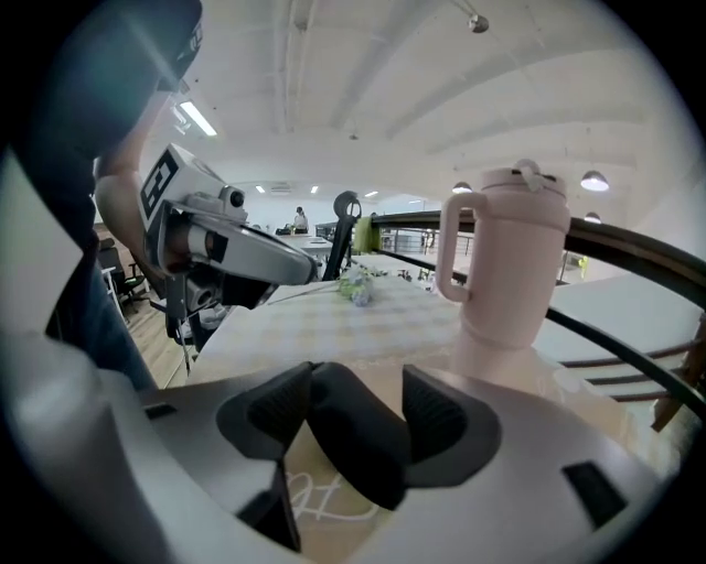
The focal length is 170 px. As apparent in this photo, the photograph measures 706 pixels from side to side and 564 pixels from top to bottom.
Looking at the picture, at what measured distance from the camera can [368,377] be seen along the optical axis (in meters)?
0.222

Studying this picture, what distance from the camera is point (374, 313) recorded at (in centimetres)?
40.1

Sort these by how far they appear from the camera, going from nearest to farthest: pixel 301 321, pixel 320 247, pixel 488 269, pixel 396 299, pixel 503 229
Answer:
pixel 503 229 → pixel 488 269 → pixel 301 321 → pixel 396 299 → pixel 320 247

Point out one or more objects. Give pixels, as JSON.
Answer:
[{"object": "case", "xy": [356, 441]}, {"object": "tumbler", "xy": [506, 264]}]

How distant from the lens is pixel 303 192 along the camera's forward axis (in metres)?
6.773

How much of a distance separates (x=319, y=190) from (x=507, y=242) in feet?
26.649

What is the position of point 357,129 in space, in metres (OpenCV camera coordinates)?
(0.078, -4.211, 3.572)

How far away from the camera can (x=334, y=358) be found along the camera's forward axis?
0.839ft

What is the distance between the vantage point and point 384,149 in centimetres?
412.5

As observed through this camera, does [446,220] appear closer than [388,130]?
Yes

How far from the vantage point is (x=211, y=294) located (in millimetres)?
142

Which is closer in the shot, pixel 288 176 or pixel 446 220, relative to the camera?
pixel 446 220

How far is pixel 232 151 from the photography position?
3019 millimetres

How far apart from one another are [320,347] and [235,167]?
5.318 m

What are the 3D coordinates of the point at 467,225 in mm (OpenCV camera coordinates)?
(381, -198, 486)

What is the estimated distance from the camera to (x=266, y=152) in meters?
3.335

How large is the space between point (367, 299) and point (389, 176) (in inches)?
212.62

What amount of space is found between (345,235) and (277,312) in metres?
0.686
